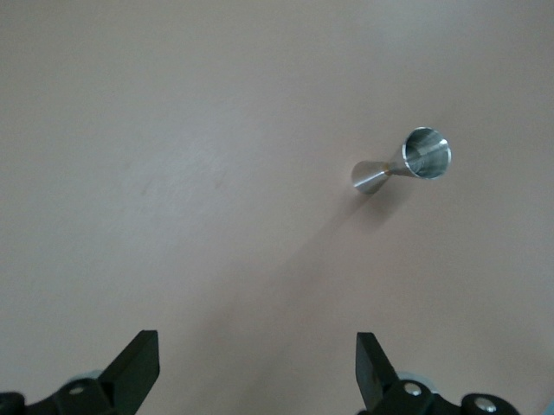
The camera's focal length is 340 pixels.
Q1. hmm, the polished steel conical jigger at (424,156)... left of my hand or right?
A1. The polished steel conical jigger at (424,156)? right.

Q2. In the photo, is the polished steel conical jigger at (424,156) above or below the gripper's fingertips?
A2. In the photo, the polished steel conical jigger at (424,156) is above the gripper's fingertips.

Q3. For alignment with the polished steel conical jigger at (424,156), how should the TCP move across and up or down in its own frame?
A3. It's 15.1 cm to the right and 10.1 cm up in the gripper's frame.

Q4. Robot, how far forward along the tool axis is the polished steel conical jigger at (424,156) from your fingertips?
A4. Looks like 17.2 cm.

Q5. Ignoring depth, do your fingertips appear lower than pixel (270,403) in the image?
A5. No.

